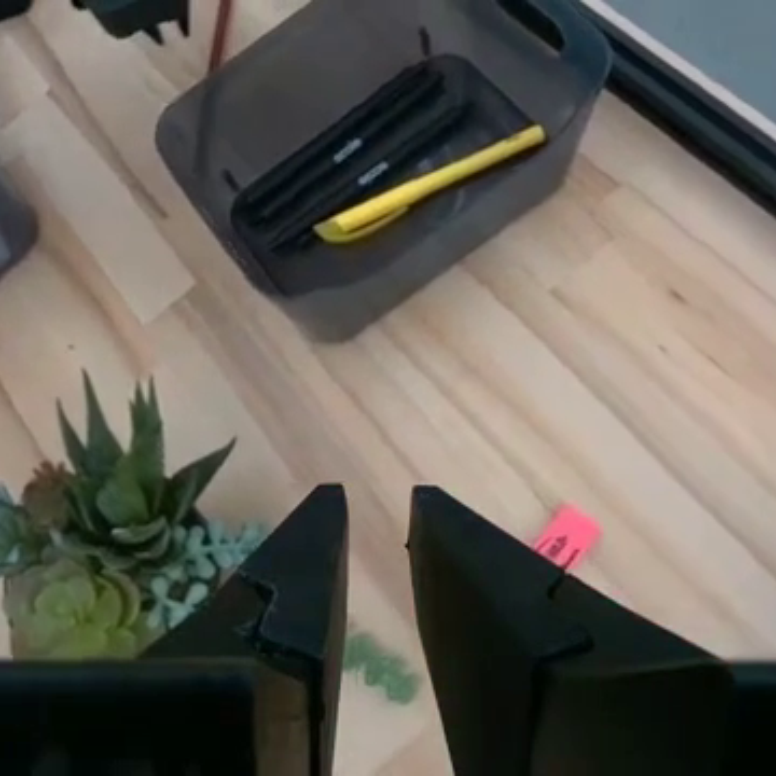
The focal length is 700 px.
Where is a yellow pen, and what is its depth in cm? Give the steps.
Position in the image: (436, 182)
Endpoints: (322, 240), (542, 130)
Size in pixels = √((542 - 322)² + (240 - 130)²) = 246 px
Real size ≈ 13.7 cm
Distance = focal length · real size / size in pixels = 700 · 13.7 / 246 = 39.0 cm
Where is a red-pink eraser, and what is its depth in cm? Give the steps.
Position in the image: (565, 531)
Endpoints: (545, 523), (590, 553)
Size in pixels = √((590 - 545)² + (553 - 523)²) = 54 px
Real size ≈ 2.4 cm
Distance = focal length · real size / size in pixels = 700 · 2.4 / 54 = 31.1 cm
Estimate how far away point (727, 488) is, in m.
0.33
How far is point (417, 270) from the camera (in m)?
0.37
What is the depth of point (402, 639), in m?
0.34
